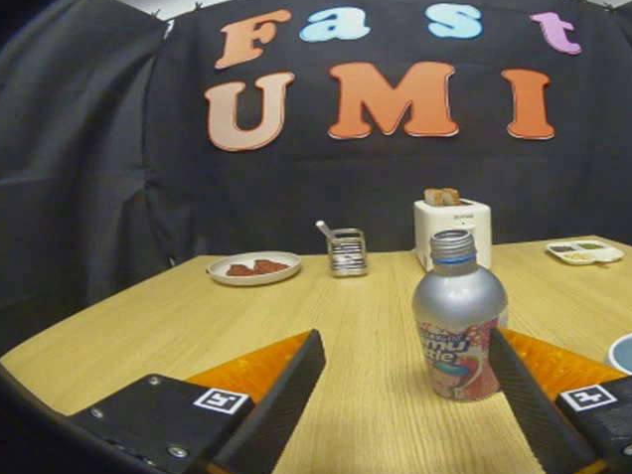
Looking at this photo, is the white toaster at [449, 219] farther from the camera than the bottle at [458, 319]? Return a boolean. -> true
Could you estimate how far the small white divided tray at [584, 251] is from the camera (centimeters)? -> ~52.6 centimeters
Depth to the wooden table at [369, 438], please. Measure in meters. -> ~0.198 meters
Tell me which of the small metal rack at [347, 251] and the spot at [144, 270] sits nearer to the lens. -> the small metal rack at [347, 251]
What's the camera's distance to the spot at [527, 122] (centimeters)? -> ~68.6 centimeters
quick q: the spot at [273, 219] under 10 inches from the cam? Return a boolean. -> false
